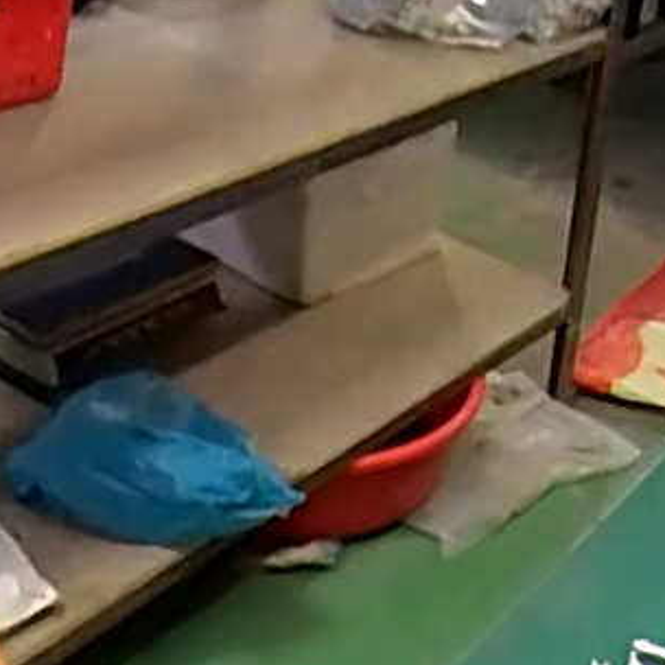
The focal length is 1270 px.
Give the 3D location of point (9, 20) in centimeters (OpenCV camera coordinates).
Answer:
(-33.2, -32.1, 131.3)

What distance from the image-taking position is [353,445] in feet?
4.903

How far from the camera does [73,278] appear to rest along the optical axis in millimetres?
1378

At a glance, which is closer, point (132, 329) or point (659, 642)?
point (659, 642)

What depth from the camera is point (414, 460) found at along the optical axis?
59.42 inches

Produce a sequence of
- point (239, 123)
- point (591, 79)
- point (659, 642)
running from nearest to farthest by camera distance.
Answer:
point (659, 642)
point (239, 123)
point (591, 79)

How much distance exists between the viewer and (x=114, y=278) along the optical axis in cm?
142.4

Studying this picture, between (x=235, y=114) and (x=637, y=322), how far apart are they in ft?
3.252

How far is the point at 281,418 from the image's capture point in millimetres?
1494

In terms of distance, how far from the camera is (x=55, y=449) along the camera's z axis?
4.063 ft

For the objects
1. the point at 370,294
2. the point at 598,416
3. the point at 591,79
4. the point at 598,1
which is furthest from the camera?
the point at 591,79

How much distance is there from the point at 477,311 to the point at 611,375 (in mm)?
357

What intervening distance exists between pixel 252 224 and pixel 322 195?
11.1 cm

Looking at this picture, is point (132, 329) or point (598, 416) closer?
point (132, 329)

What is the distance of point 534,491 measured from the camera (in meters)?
1.647

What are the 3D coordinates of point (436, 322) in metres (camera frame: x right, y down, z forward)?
(0.130, -0.012, 1.586)

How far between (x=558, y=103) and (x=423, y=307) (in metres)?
0.909

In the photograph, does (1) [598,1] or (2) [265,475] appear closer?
(2) [265,475]

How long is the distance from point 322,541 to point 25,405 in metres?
0.384

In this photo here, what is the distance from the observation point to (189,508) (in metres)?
1.220

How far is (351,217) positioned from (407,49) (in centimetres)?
27.8

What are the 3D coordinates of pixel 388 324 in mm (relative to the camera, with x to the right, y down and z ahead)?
(70, -10, 1590)

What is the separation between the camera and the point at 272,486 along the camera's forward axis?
124.1cm
